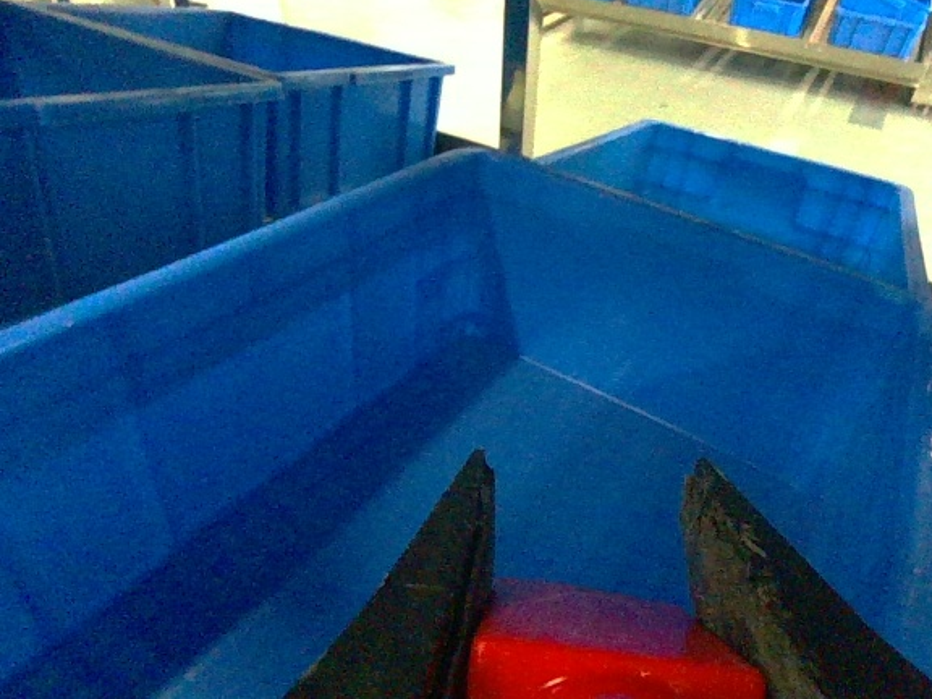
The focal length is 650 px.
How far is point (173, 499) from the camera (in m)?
0.335
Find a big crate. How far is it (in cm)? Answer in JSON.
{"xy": [156, 172], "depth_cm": 56.7}
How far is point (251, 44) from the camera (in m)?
1.054
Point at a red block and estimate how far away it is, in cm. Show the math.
Location: (555, 641)
Opposite edges: (474, 639), (717, 639)
Apparent size = 717 − 474 = 243 px
True size ≈ 3.0 cm
Depth = focal length × true size / apparent size = 650 × 3.0 / 243 = 8.0 cm
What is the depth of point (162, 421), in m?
0.309
